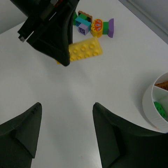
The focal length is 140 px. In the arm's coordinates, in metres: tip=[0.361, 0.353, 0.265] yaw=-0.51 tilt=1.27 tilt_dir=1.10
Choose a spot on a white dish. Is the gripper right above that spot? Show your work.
White dish: pixel (150, 111)
Spot straight below the gripper: (81, 131)
Error right in the image ≈ 0.175 m
Error up in the image ≈ 0.036 m
Image right, in the arm's axes = (cos(yaw), sin(yaw)) = (cos(-0.51), sin(-0.51)) = (0.873, -0.488)
Image up, in the arm's axes = (-sin(yaw), cos(yaw)) = (0.488, 0.873)
Move = error right × image right + error up × image up = 0.175 × (0.873, -0.488) + 0.036 × (0.488, 0.873) = (0.170, -0.054) m
Target = tip + move = (0.361, 0.353) + (0.170, -0.054) = (0.531, 0.299) m
Distance to move = √(0.170² + (-0.054)²) = 0.178 m
Lined up (within 0.02 m)? 0.178 ≥ 0.02, so no
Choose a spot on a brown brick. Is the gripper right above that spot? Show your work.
Brown brick: pixel (165, 85)
Spot straight below the gripper: (81, 131)
Error right in the image ≈ 0.237 m
Error up in the image ≈ 0.107 m
Image right, in the arm's axes = (cos(yaw), sin(yaw)) = (cos(-0.51), sin(-0.51)) = (0.873, -0.488)
Image up, in the arm's axes = (-sin(yaw), cos(yaw)) = (0.488, 0.873)
Move = error right × image right + error up × image up = 0.237 × (0.873, -0.488) + 0.107 × (0.488, 0.873) = (0.259, -0.022) m
Target = tip + move = (0.361, 0.353) + (0.259, -0.022) = (0.620, 0.331) m
Distance to move = √(0.259² + (-0.022)²) = 0.260 m
Lined up (within 0.02 m)? 0.260 ≥ 0.02, so no
